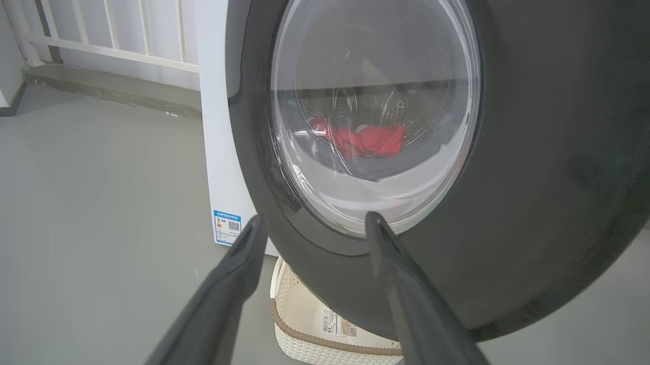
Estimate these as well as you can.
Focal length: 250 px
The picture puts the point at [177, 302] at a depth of 48.5cm.
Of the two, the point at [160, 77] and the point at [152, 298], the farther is the point at [160, 77].
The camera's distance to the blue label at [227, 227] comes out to 55.7cm.
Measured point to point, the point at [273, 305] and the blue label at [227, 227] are 20.1cm apart.
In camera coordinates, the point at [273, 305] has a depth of 49.1cm.
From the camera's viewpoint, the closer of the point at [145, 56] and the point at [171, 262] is the point at [171, 262].
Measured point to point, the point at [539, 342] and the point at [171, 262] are 99.9cm apart.
